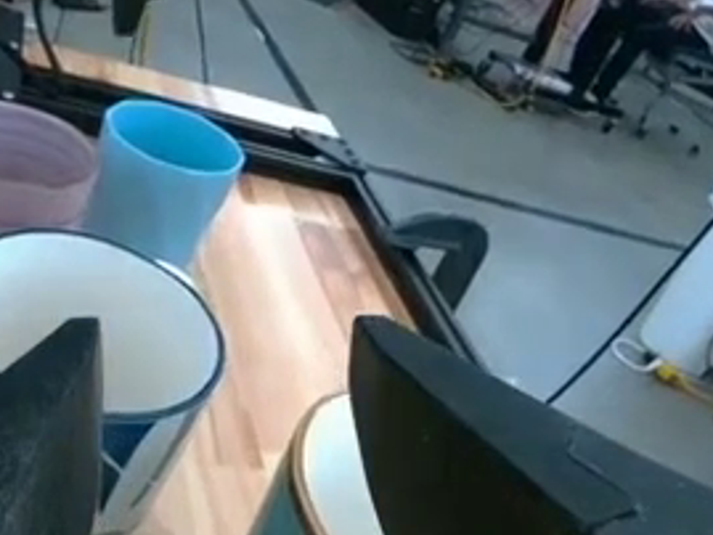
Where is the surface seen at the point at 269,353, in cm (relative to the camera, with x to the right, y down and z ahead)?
(-5.7, 5.4, 54.7)

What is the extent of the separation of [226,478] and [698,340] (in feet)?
8.689

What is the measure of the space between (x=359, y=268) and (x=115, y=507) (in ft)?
1.482

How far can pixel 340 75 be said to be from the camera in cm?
401.0

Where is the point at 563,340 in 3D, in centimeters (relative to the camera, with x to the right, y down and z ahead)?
(59.3, 21.1, 279.8)

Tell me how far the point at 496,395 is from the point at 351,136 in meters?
3.349

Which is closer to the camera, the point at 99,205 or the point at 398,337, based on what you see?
the point at 398,337

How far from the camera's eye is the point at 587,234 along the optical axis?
11.948ft

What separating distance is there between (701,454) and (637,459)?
8.893 feet

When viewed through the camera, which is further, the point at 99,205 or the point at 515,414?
the point at 99,205

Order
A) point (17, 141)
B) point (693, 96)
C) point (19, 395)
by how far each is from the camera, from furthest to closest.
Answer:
point (693, 96) > point (17, 141) > point (19, 395)

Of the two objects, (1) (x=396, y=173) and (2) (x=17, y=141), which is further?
(1) (x=396, y=173)

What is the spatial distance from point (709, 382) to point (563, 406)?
2.276 ft

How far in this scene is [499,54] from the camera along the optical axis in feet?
15.761

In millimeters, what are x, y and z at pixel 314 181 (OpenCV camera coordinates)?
(-40, -78, 781)

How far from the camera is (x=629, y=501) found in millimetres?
69

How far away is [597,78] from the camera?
16.308 ft

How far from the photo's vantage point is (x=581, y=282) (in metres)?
3.230

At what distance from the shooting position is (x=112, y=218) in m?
0.498

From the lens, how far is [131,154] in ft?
1.572

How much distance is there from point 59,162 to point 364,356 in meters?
0.369

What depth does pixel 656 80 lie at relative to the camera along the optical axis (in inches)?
215.43

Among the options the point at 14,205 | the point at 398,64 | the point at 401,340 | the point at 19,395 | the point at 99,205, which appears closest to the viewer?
the point at 19,395
